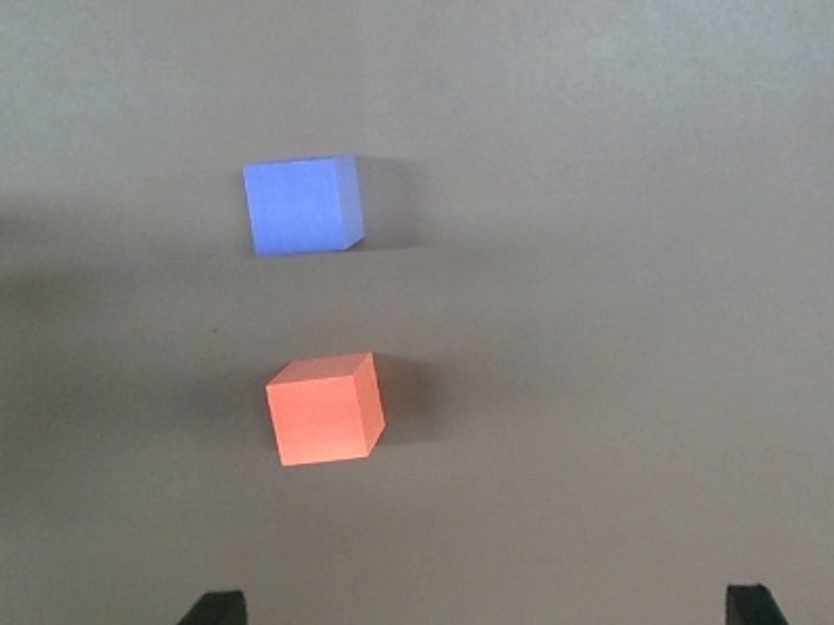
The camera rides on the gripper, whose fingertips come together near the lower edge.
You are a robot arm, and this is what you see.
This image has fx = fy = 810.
* **the orange block at pixel (323,401) horizontal offset from tool tip:** Left 13.5 cm
* **finger-to-blue block at pixel (306,208) gap:** 40.4 cm
* **the orange block at pixel (323,401) forward separation from fingertips along the tool axis:** 39.0 cm
